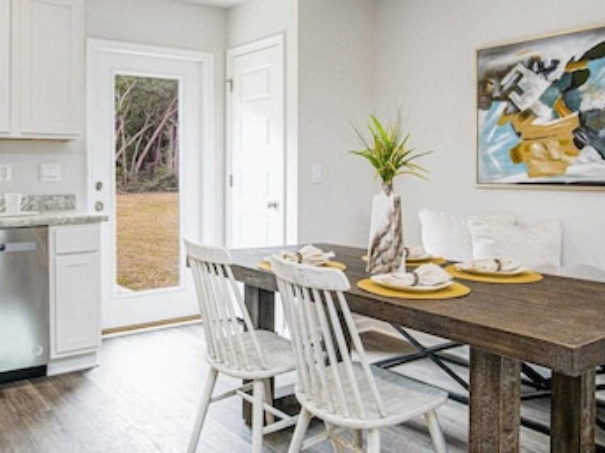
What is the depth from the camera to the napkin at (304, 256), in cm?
261.9
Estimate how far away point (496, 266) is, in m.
2.40
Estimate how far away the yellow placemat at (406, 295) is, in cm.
208.6
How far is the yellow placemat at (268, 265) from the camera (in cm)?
260.0
